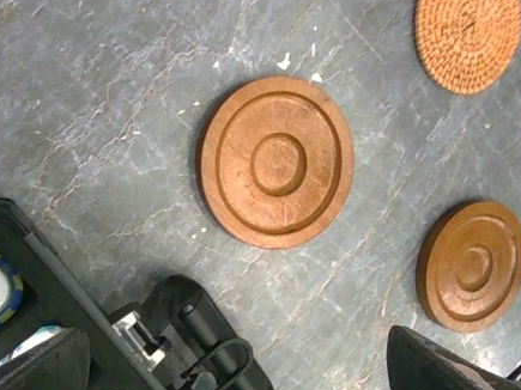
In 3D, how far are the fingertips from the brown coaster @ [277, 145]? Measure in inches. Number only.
8.4

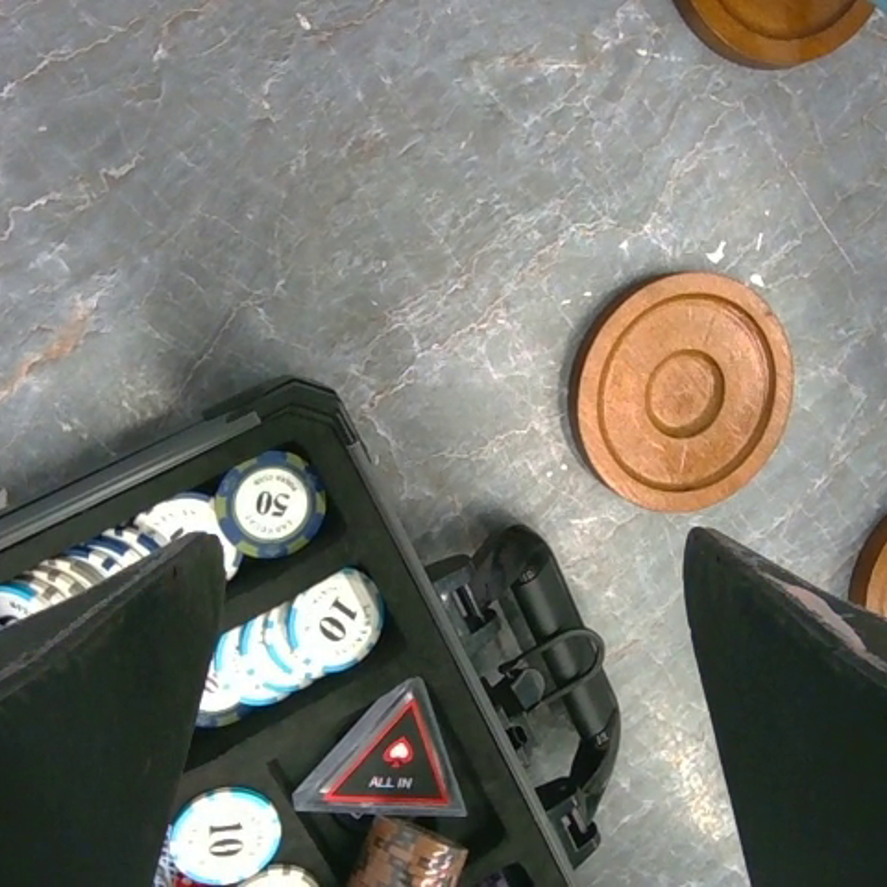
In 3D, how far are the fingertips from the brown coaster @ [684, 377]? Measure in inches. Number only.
9.5

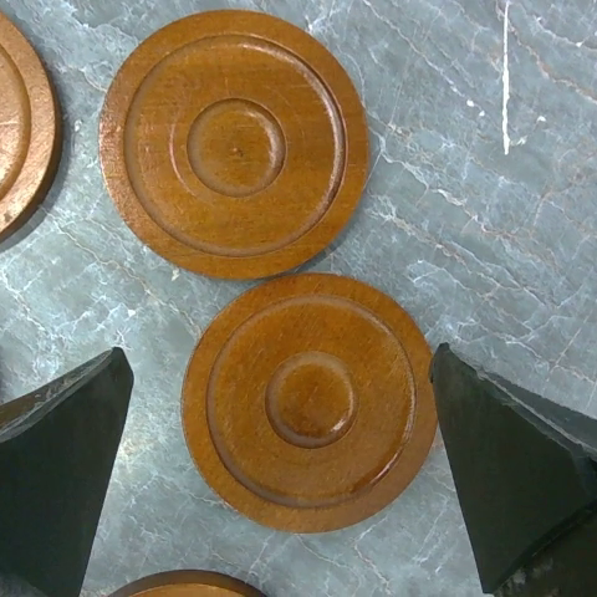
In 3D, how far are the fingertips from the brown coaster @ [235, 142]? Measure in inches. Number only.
4.5

